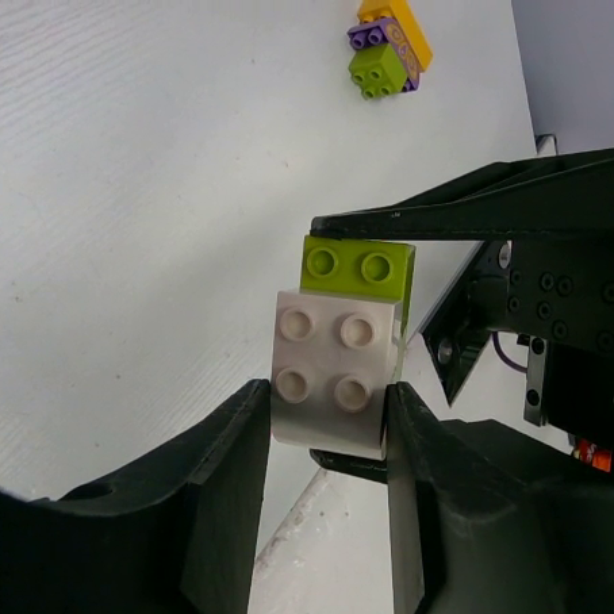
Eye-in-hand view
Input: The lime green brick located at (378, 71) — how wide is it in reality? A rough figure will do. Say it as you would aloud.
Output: four centimetres
